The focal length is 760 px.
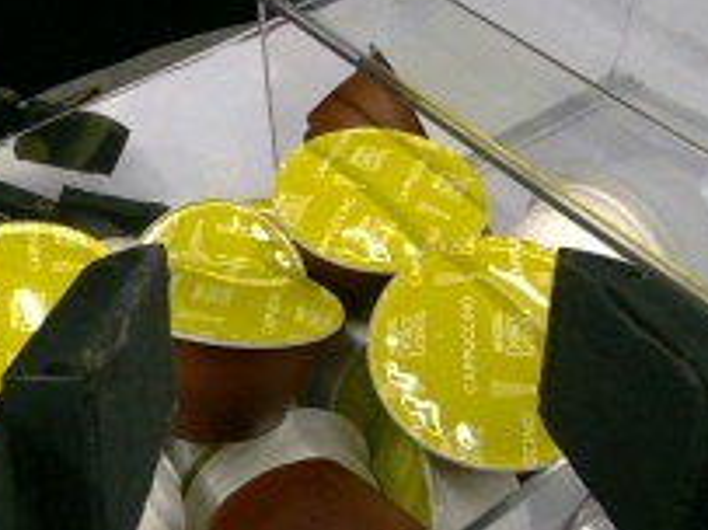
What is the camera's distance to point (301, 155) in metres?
0.199

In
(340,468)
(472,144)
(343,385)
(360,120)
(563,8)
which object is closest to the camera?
(340,468)

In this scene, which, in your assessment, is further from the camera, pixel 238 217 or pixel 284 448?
pixel 238 217

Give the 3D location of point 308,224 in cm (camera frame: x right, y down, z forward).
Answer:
(-1.1, -1.0, 18.2)

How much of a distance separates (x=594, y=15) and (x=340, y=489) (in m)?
0.261

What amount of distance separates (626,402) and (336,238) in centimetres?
10.3

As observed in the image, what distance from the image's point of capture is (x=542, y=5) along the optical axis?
0.297m

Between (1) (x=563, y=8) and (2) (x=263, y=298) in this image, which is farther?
(1) (x=563, y=8)

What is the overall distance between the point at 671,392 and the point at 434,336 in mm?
87

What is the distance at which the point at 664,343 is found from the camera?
79mm

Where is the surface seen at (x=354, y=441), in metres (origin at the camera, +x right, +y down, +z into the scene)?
(0.000, 0.043, 0.186)

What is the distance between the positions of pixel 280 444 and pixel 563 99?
0.106 meters

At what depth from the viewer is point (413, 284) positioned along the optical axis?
170 millimetres

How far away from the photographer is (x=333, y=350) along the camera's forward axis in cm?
18.3

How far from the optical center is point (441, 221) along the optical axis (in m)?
0.185

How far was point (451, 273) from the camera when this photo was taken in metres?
0.170

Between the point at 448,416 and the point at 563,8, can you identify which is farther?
the point at 563,8

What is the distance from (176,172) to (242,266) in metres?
0.065

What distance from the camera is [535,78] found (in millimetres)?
192

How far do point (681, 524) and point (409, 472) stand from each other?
103mm

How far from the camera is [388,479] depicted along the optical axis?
183 mm

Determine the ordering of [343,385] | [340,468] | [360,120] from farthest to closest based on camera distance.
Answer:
[360,120]
[343,385]
[340,468]

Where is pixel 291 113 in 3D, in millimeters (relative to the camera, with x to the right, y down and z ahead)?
(-19, -46, 231)
